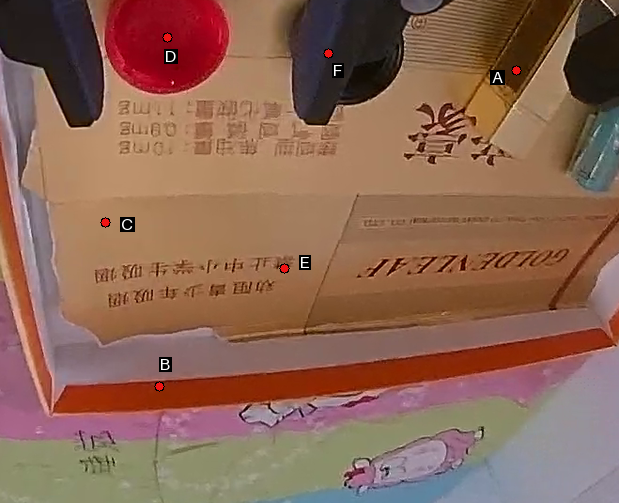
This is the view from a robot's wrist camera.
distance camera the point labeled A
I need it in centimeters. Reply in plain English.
Depth: 16.8cm.
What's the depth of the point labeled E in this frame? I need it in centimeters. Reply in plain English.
Approximately 22.2cm.
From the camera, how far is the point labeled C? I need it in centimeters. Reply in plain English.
It's roughly 18.0cm from the lens.
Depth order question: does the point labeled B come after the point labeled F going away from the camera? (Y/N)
Y.
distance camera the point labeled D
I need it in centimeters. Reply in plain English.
Depth: 13.4cm.
